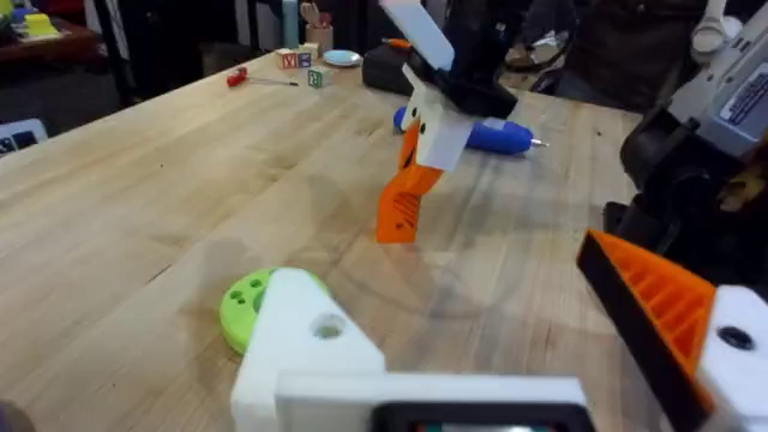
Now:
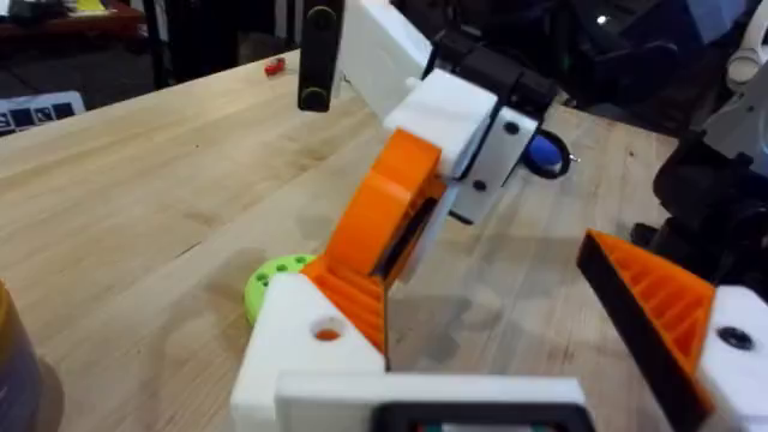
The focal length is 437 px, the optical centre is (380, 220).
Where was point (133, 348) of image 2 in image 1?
[108, 381]
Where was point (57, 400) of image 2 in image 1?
out of view
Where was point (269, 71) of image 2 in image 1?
[231, 82]
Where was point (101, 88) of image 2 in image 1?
[64, 112]
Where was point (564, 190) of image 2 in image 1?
[536, 175]
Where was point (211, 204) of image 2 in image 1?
[181, 224]
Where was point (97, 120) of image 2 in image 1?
[58, 147]
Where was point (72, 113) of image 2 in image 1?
[34, 141]
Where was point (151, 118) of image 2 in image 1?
[112, 140]
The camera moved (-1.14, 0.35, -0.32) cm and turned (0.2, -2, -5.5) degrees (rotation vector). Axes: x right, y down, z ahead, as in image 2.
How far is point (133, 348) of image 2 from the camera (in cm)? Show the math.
Match in image 1: (108, 381)
Lens distortion: small
Corrected for the turn = (108, 381) rotated by (-0.2, 2, 5.5) degrees = (115, 354)
Shift in x = 115 − 133 = -18 px
Pixels from centre = 115 − 380 = -265 px
Depth = (focal length × move right − pixels from centre × move ahead) / shift = (437 × (-1.14) − (-265) × (-0.32)) / (-18) = (-498.18 − 84.8) / (-18) = -582.98 / (-18) = 32.4 cm
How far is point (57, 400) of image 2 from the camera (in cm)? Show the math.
Match in image 1: out of view, so can't triangulate
Depth ≈ 28.1 cm
